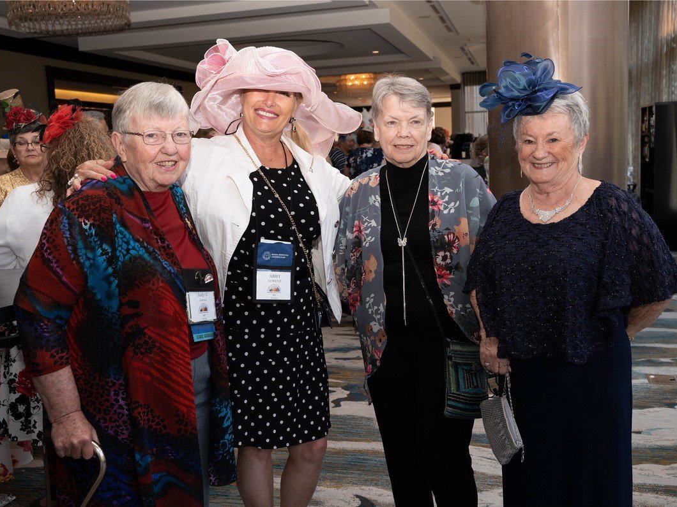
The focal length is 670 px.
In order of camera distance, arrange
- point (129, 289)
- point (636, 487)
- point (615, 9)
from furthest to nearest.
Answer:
point (615, 9), point (636, 487), point (129, 289)

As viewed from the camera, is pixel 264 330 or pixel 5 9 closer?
pixel 264 330

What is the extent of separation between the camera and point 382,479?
10.2ft

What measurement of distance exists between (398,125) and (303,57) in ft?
40.2

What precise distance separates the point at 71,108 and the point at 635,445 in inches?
120

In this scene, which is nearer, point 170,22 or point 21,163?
point 21,163

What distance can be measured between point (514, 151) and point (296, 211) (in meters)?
0.72

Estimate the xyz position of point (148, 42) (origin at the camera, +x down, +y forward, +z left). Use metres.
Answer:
(-3.62, 11.48, 3.26)

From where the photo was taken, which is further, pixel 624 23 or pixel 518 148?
pixel 624 23

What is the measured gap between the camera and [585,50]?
11.7 feet

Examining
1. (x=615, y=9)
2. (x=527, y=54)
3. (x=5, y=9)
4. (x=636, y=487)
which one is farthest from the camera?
(x=5, y=9)

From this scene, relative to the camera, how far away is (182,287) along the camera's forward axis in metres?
1.73

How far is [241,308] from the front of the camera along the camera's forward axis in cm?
214

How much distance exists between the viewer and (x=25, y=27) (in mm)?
7823

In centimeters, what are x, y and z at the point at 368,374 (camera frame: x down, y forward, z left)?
(41, 225, -10)

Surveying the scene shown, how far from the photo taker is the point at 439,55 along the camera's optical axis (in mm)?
16047

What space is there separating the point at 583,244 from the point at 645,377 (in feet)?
10.4

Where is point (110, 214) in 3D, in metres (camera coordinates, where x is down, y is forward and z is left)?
(-0.10, 1.64, 0.56)

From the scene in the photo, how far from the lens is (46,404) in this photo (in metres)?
1.62

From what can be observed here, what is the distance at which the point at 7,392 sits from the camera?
2747mm

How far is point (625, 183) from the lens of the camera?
155 inches

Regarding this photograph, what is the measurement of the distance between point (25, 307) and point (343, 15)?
986 centimetres

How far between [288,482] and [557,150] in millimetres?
1414
